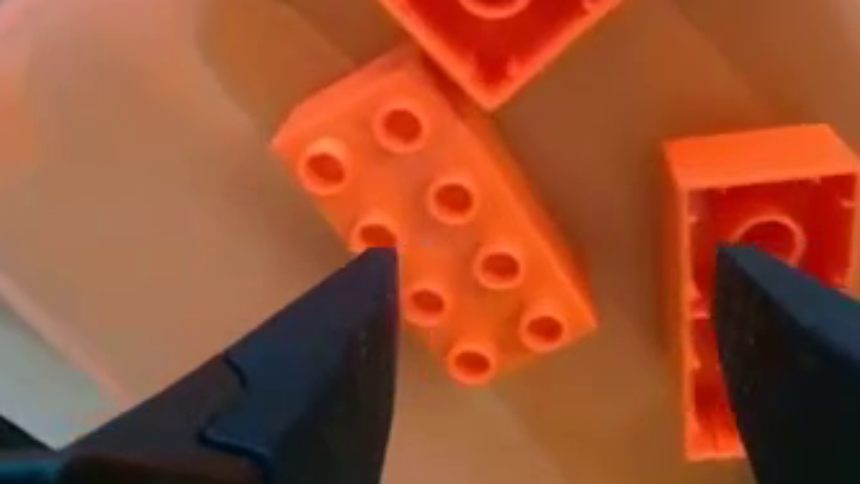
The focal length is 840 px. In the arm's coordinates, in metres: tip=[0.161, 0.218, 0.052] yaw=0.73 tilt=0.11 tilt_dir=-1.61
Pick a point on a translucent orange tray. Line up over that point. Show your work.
Translucent orange tray: pixel (109, 57)
Spot straight below the gripper: (560, 99)
Error right in the picture: about -0.088 m
Error up in the picture: about 0.008 m
Picture right, in the arm's axes = (cos(yaw), sin(yaw)) = (cos(0.73), sin(0.73)) = (0.745, 0.667)
Picture up, in the arm's axes = (-sin(yaw), cos(yaw)) = (-0.667, 0.745)
Move = error right * picture right + error up * picture up = -0.088 * (0.745, 0.667) + 0.008 * (-0.667, 0.745) = (-0.071, -0.053) m
Target = tip + move = (0.161, 0.218) + (-0.071, -0.053) = (0.090, 0.165) m
Length of the move = sqrt((-0.071)^2 + (-0.053)^2) = 0.089 m
Already lined up (within 0.02 m)? 0.089 >= 0.02, so no
